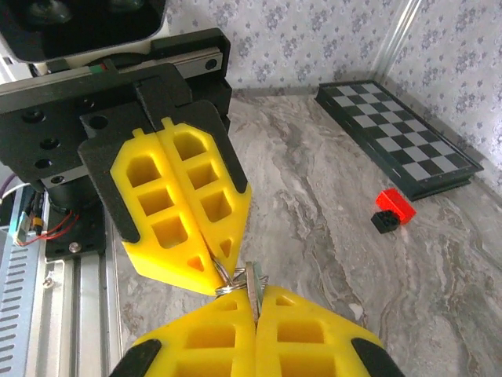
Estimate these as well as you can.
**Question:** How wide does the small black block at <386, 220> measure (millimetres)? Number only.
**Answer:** 41

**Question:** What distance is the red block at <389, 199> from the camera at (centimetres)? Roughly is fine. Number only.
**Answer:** 52

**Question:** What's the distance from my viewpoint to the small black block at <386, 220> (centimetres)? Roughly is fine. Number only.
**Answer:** 50

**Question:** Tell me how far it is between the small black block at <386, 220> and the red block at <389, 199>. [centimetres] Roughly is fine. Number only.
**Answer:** 4

